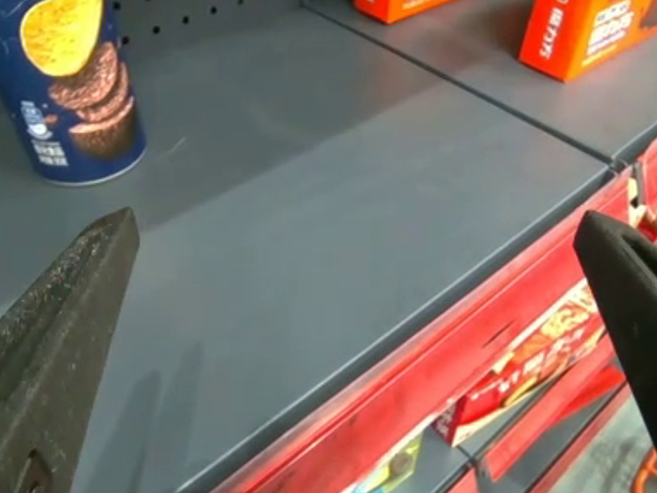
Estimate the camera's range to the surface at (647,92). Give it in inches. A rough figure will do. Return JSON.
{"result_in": 15}
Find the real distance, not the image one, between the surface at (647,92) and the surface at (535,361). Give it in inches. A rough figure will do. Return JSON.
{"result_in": 13}
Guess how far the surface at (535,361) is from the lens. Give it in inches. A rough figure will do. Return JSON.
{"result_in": 25}
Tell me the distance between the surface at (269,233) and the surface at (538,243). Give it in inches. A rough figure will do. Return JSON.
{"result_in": 5}
